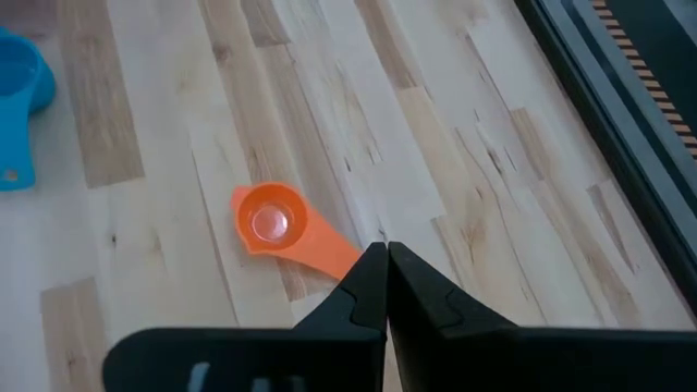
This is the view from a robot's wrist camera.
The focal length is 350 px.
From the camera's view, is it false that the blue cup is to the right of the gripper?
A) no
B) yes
B
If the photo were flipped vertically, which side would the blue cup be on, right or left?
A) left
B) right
A
